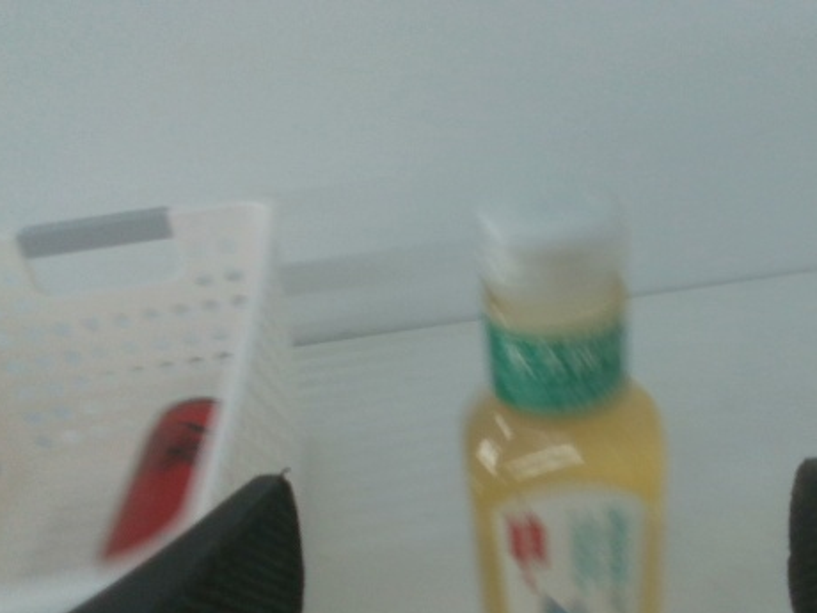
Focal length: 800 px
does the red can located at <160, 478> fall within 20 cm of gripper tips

No

